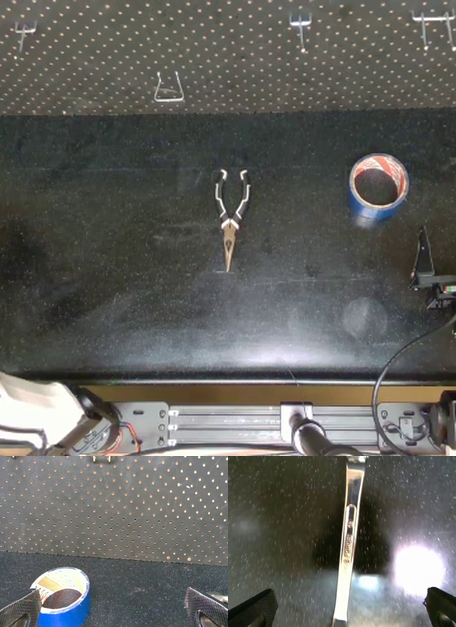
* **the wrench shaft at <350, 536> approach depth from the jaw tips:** 56 mm
